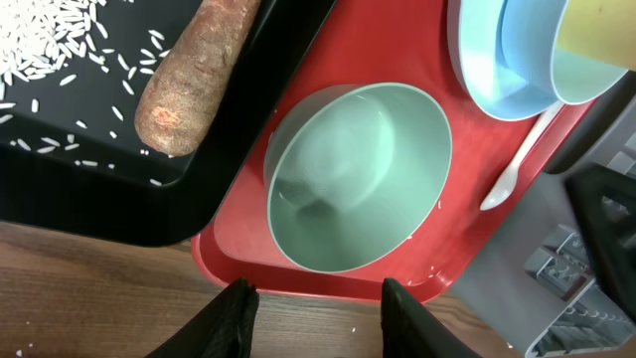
How much farther from the viewer is pixel (349, 341) than pixel (545, 71) in cm? No need to be exact. -> 15 cm farther.
Say whether pixel (488, 211) is located less than 70 cm from the camera that shot this. True or false? -> true
Going by depth from the camera, is pixel (302, 148) the nearer one relative to pixel (41, 164)? True or false? -> false
How far away does pixel (343, 66) sit from the point where this was shot in cm? No need to be exact. -> 19 cm from the camera.
Tell me the distance between the camera and pixel (184, 269). [cm] No need to be exact. -> Around 21 cm.
Work out how far pixel (302, 148) is from pixel (349, 341). [cm] No need to be exact. -> Straight line: 25 cm.
How far apart are pixel (545, 71) and pixel (184, 269) in real space, point to point in cm? No need to be exact. -> Close to 26 cm.
Report the point-to-point distance between pixel (41, 164) and pixel (343, 66). [cm] No need to be exact. -> Straight line: 16 cm.
